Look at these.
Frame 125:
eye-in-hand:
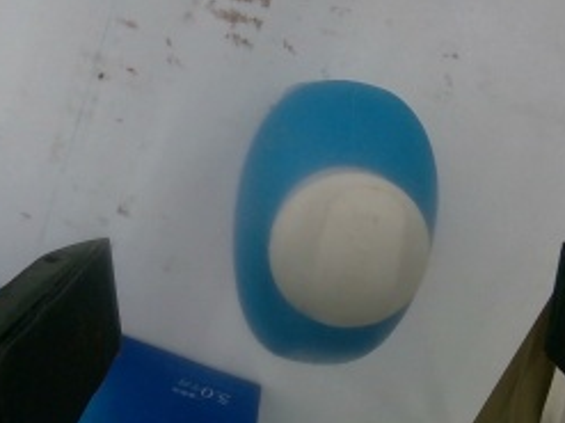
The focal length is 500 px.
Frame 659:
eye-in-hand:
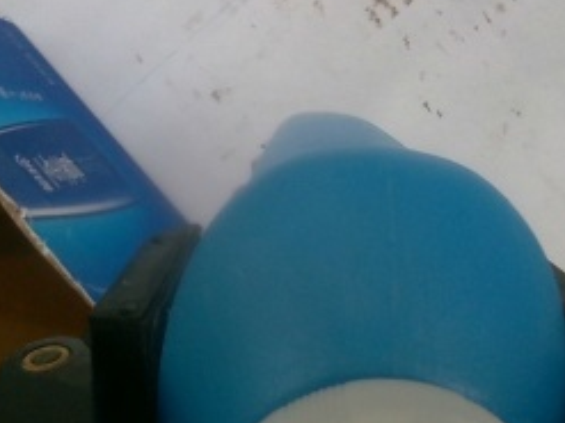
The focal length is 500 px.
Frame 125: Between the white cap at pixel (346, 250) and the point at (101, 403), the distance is 200 millimetres.
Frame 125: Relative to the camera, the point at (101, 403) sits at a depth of 241 millimetres.
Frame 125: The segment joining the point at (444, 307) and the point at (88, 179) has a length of 226 millimetres.
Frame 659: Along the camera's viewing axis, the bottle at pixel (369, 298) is 66 millimetres out.
